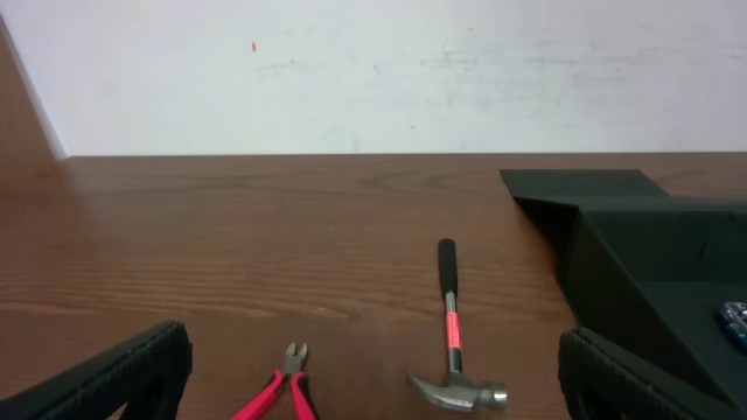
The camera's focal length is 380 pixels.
Q: the move, not forward, that aims the claw at the pliers?
A: left 5.3 centimetres / down 14.7 centimetres
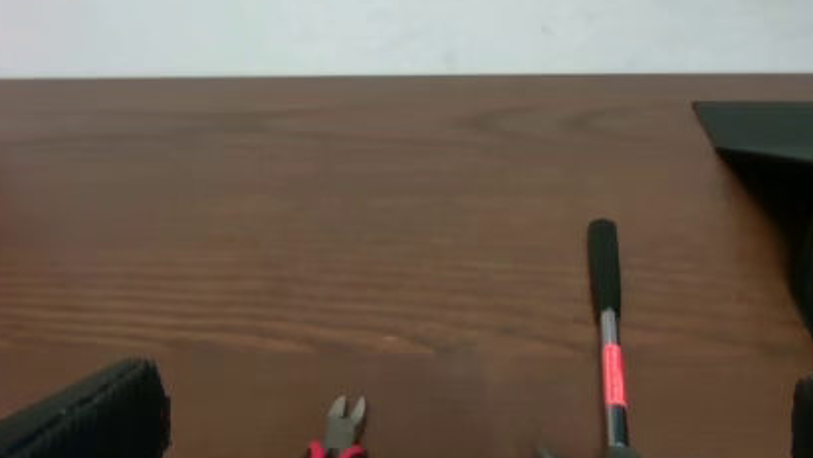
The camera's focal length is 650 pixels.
Q: the move, not forward, that aims the claw at the pliers?
A: left 5.9 centimetres / down 14.8 centimetres
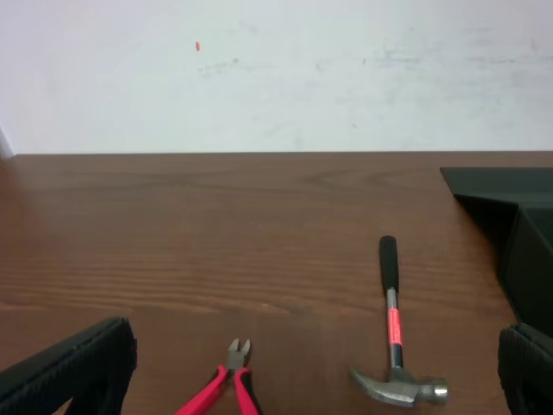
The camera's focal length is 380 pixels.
Q: the move, not forward, that aims the claw at the pliers?
A: left 6.7 centimetres / down 14.7 centimetres
